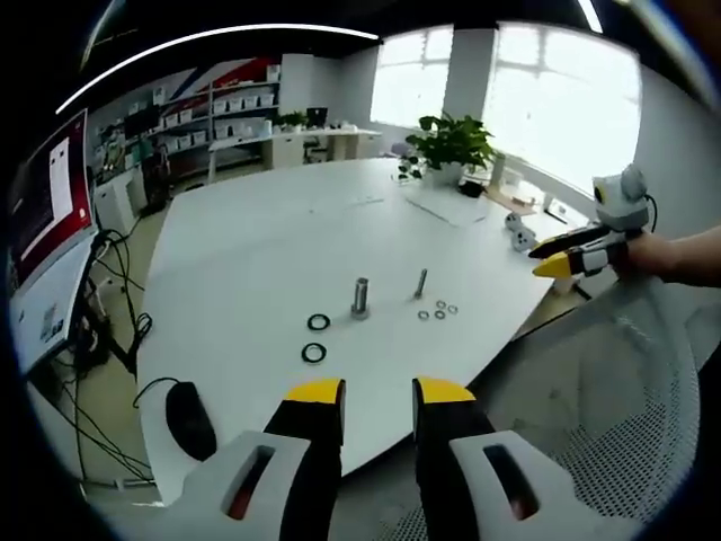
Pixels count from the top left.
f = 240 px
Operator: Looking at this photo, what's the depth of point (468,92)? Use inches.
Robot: 89.4 in
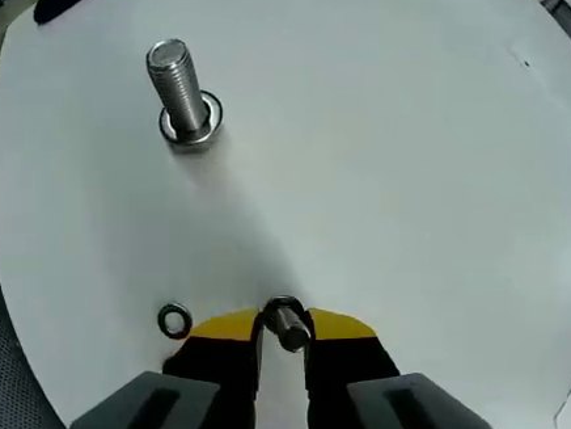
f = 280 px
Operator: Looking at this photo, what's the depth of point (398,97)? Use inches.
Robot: 6.9 in
